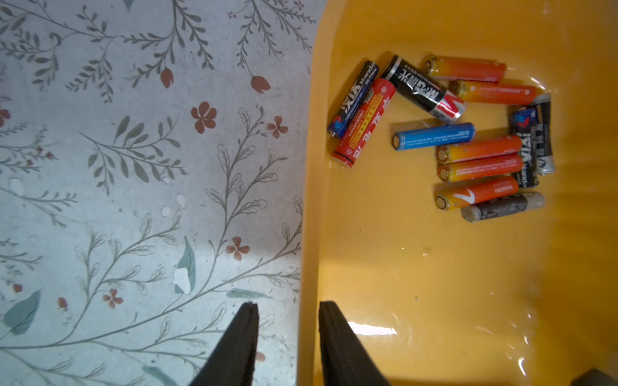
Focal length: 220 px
Question: How much reach is still needed along the approach axis to get level with the black battery at pixel x=432, y=97? (in mm) Roughly is fine. Write numbers in words.
Answer: seventy millimetres

Question: how should u move the fingers to reach the orange battery at pixel x=503, y=187 (side, height, depth)
(in mm) Roughly is fine. Write numbers in words.
Answer: right one hundred twenty-four millimetres / up thirty-two millimetres / forward fifty-three millimetres

Question: Which way should you move, and how far in each direction, so you point directly at the red-orange battery at pixel x=378, y=97? (in mm) Roughly is fine. Write numbers in words.
Answer: right forty-eight millimetres / up seventy-seven millimetres

Question: At what distance from the camera does the red-orange battery at pixel x=378, y=97 appear? (in mm) Roughly is fine. Write numbers in words.
Answer: one hundred twenty-three millimetres

Question: Looking at the image, does the black battery at pixel x=432, y=97 sit to the right of the end effector? Write 1 for yes and 0 for no.
Answer: 1

Question: To line the tool tip up with the black battery at pixel x=432, y=97, do you move up or down in the image?
Answer: up

